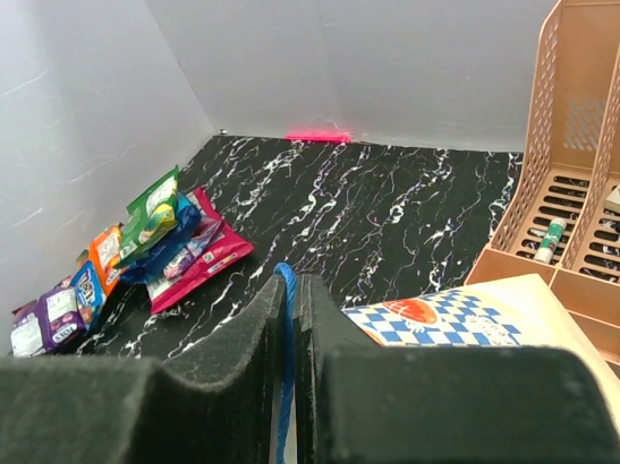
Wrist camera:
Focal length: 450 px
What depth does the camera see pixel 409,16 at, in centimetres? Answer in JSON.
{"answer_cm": 70.5}

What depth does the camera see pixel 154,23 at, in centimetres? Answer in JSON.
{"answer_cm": 96.6}

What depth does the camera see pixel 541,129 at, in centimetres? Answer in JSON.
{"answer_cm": 59.1}

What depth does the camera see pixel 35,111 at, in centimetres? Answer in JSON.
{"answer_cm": 80.2}

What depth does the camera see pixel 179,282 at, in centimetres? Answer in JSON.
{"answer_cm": 73.5}

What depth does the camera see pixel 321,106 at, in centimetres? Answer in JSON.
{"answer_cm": 92.5}

